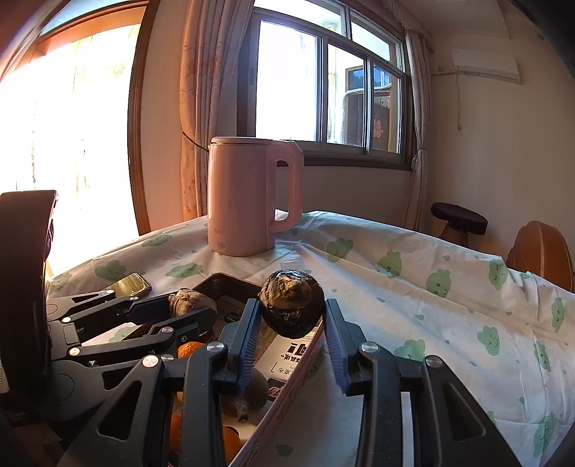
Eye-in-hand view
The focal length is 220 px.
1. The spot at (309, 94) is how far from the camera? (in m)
approx. 1.209 metres
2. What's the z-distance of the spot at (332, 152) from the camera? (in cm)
approx. 142.9 centimetres
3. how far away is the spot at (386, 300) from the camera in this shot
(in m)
approx. 0.283 metres
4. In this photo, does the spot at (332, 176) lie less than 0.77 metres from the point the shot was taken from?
no
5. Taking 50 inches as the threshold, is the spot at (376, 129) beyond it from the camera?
yes
